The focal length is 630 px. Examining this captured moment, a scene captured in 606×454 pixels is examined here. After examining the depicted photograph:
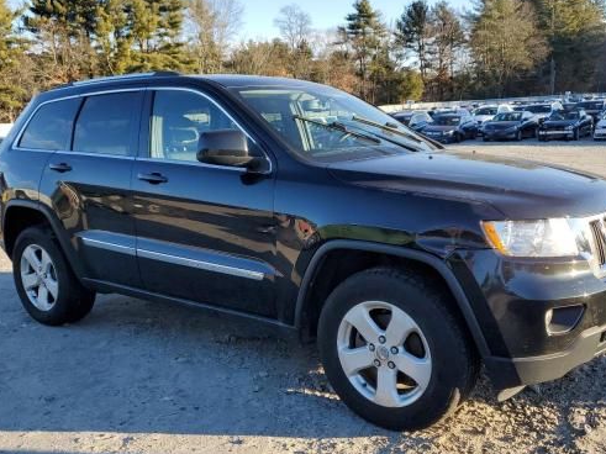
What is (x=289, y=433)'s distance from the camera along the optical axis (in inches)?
132

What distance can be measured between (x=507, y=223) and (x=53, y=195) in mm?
3556

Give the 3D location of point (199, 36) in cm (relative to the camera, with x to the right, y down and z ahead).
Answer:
(-1035, -1905, 6374)

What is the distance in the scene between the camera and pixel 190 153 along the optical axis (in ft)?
13.6

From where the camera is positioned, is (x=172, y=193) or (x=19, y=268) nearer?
(x=172, y=193)

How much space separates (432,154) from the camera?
407 centimetres

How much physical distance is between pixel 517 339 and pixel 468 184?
805 mm

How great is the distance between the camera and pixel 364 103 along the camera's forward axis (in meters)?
4.97

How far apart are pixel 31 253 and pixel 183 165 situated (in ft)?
6.69

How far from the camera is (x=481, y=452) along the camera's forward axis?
3084 mm

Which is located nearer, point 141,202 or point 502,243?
point 502,243

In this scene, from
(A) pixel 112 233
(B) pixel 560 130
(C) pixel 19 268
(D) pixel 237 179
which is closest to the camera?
(D) pixel 237 179

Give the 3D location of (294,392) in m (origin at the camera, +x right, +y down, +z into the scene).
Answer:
(-0.05, 1.01, 3.84)

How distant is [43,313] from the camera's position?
5279 mm

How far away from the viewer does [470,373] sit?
3.07 metres

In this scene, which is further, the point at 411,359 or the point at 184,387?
the point at 184,387

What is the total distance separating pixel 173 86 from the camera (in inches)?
171

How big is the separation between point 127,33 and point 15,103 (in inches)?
449

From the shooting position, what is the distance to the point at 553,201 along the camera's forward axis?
3024 mm

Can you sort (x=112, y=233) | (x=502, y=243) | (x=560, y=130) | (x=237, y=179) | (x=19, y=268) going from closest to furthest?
(x=502, y=243) < (x=237, y=179) < (x=112, y=233) < (x=19, y=268) < (x=560, y=130)

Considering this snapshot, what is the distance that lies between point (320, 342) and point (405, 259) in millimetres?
676

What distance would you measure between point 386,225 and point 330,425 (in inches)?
45.2

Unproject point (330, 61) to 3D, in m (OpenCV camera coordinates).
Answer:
(3.19, -19.43, 74.50)
